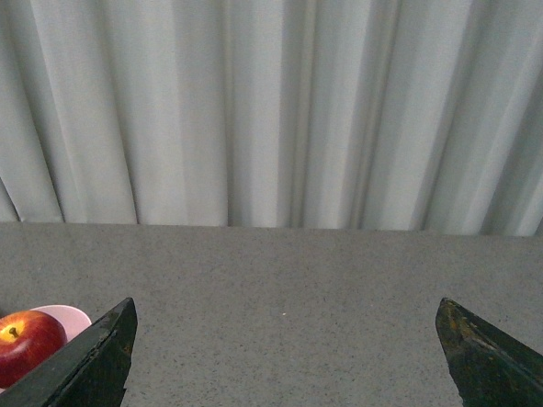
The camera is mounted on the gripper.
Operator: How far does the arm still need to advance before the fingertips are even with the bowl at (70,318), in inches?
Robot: 9.6 inches from the fingertips.
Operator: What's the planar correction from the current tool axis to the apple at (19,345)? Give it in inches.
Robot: Aligning the claw with the apple at (19,345) in the end effector's frame takes 9.1 inches to the left and 8.1 inches down.
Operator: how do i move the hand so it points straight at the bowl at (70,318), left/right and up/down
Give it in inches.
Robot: Shift it 8.8 inches to the left and 9.6 inches down.
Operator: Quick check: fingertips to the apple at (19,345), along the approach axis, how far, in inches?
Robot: The apple at (19,345) is 6.6 inches ahead.
